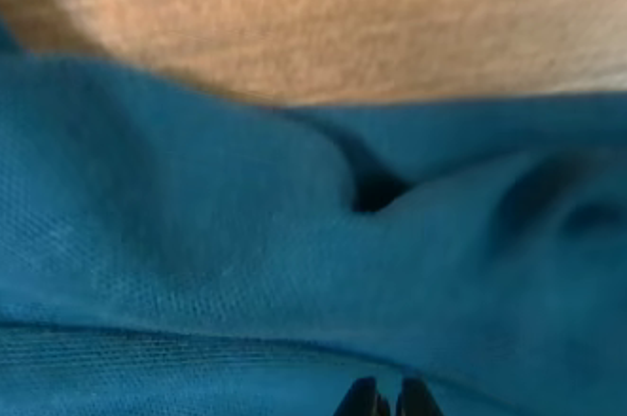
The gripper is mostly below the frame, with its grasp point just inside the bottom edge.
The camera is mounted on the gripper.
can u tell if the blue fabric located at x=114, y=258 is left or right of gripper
left
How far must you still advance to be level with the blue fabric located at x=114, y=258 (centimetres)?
3.4
